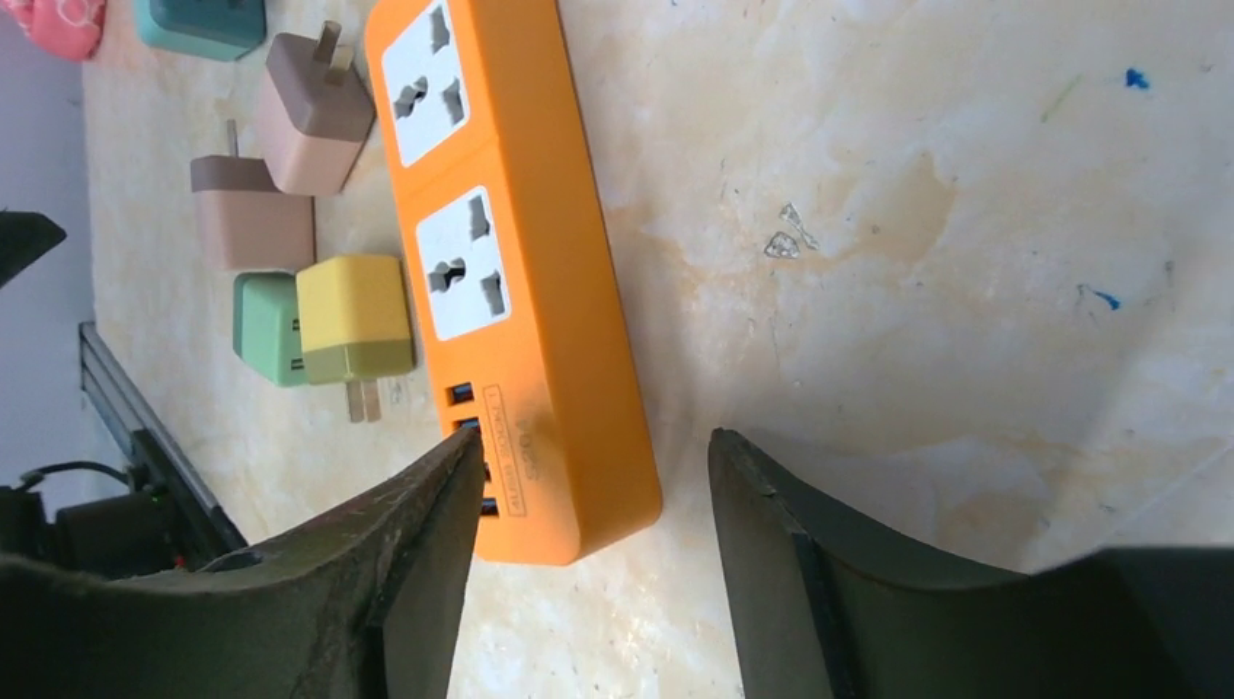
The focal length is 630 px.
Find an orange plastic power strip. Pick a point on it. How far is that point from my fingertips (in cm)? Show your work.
Where the fingertips would meet: at (600, 440), depth ≈ 14.9 cm
Orange plastic power strip: at (533, 379), depth ≈ 14.9 cm
Ahead = object depth − fingertip depth = 14.9 − 14.9 = 0.0 cm
Right of the fingertips ≈ -1.6 cm
Down from the fingertips ≈ -1.4 cm
Straight-line distance = √(ahead² + right² + down²) = √(0.0² + (-1.6)² + (-1.4)²) = 2.1 cm
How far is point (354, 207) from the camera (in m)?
0.255
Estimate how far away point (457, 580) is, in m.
0.121
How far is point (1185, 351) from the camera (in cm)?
9.7
